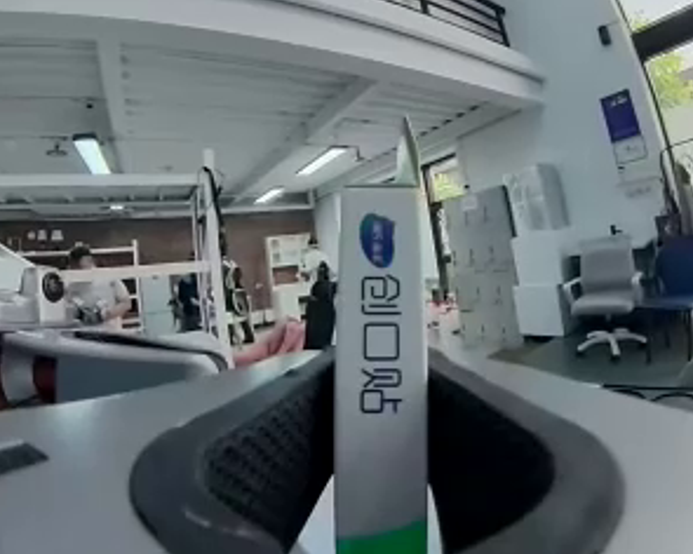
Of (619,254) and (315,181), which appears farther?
(315,181)

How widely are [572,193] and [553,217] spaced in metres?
0.37

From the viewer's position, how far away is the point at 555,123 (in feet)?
9.84

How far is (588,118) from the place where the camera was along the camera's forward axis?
270.9cm

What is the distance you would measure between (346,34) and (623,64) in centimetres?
264.0

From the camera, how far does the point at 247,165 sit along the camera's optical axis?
4902 mm

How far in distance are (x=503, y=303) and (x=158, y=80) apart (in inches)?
153.63

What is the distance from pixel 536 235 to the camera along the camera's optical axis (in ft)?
9.99

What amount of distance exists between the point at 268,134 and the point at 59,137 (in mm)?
2284

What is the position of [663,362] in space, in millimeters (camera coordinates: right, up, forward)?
(2110, -726, 1944)

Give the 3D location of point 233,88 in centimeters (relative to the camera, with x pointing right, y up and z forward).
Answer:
(-100.6, 156.1, 266.7)

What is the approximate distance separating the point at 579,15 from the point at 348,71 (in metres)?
2.62

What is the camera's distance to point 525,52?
3035 millimetres

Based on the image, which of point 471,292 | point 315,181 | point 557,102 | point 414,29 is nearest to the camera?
point 414,29

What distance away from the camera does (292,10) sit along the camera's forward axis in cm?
170.6

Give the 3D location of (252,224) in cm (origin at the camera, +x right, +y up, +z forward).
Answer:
(-151.8, 80.7, 560.5)

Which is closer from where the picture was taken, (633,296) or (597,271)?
(633,296)

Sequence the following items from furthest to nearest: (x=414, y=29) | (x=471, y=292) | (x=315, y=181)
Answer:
(x=315, y=181) > (x=471, y=292) > (x=414, y=29)

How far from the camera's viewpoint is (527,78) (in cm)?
286.3

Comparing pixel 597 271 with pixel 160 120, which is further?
pixel 160 120

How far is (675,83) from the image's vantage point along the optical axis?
6.813ft

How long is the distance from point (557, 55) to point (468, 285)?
276.0 centimetres

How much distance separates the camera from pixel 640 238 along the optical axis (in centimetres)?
259.9
